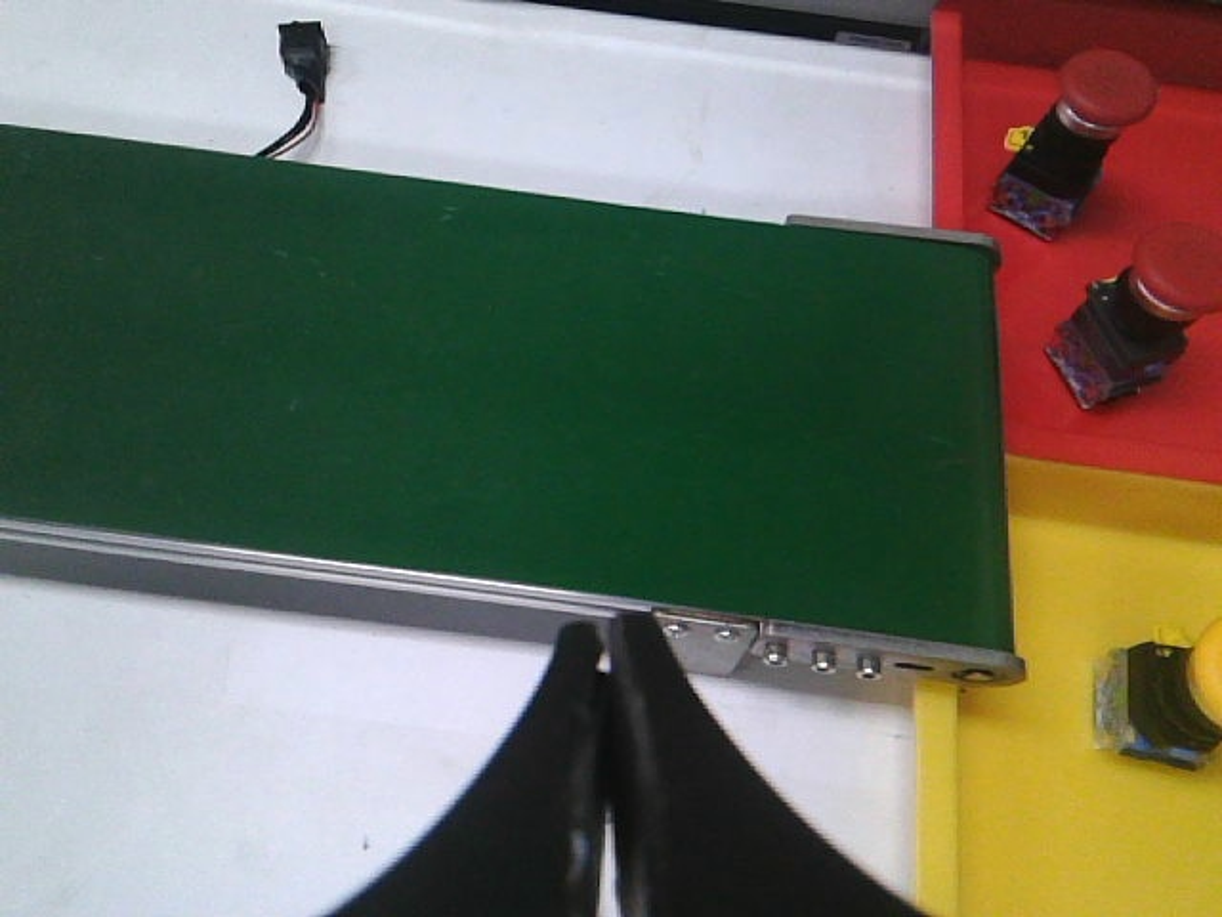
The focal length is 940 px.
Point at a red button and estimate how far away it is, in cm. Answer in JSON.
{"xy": [1110, 86], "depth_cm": 36.6}
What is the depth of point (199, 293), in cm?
32.5
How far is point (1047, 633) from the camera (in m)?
0.351
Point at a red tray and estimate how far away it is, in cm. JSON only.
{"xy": [995, 81], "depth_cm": 47.1}
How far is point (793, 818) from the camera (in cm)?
7.3
